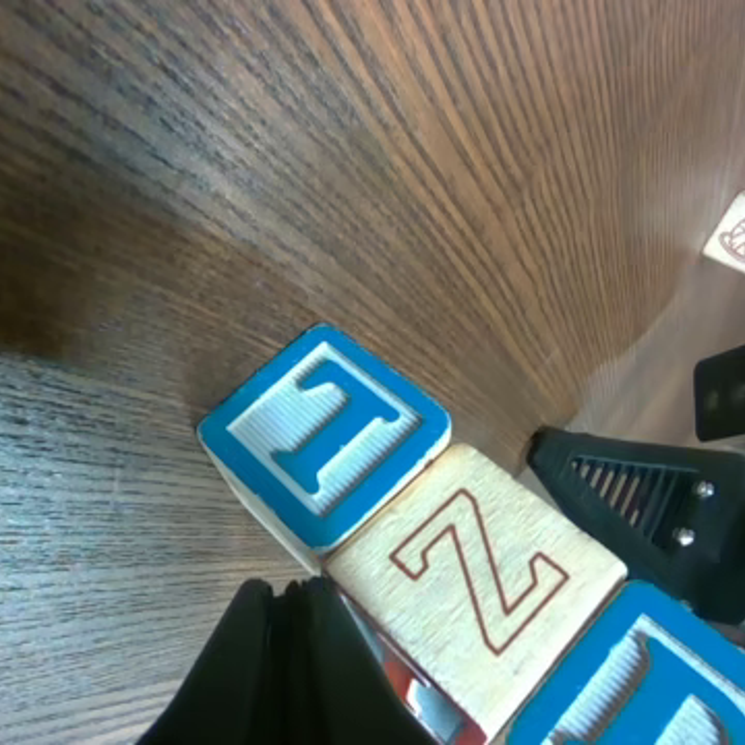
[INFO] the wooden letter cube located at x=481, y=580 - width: 2.8 cm
